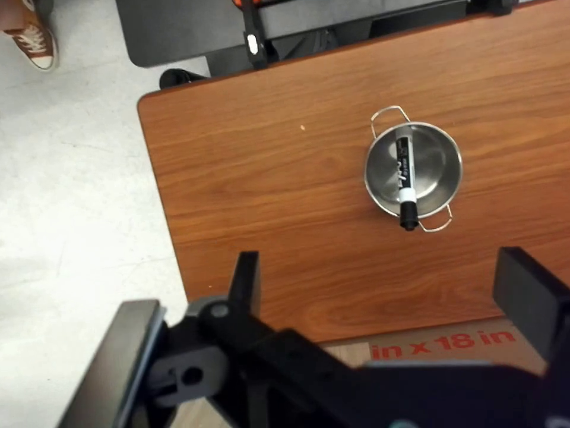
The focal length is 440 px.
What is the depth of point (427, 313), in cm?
52.4
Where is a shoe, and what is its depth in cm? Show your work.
Location: (33, 39)
Endpoints: (17, 45), (48, 28)
Size in the image = sqrt((48 - 17)^2 + (45 - 28)^2) = 35 px
Physical size ≈ 9.8 cm
Distance = focal length * physical size / size in the image = 440 * 9.8 / 35 = 123.2 cm
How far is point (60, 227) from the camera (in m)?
1.38
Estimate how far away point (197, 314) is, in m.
0.12
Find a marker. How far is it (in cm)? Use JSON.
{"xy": [405, 155], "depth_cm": 46.0}
